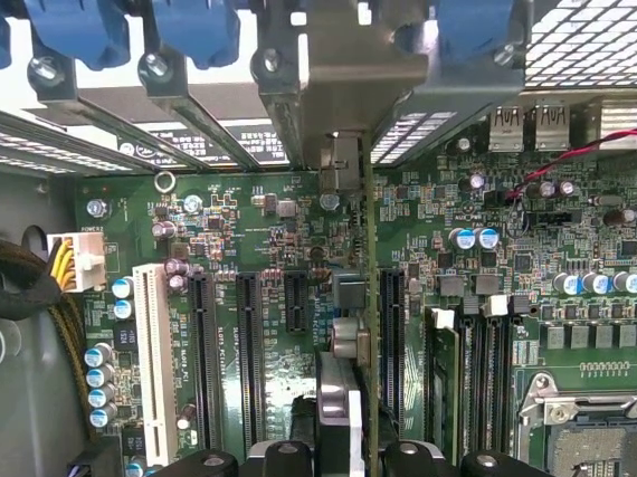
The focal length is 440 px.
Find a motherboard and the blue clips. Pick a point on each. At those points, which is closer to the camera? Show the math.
Motherboard: pixel (258, 223), depth ≈ 18.8 cm
Blue clips: pixel (196, 27), depth ≈ 6.6 cm
Depths: 6.6 < 18.8
Answer: blue clips
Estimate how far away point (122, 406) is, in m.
0.20
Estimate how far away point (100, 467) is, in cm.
18.2
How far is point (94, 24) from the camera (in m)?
0.07
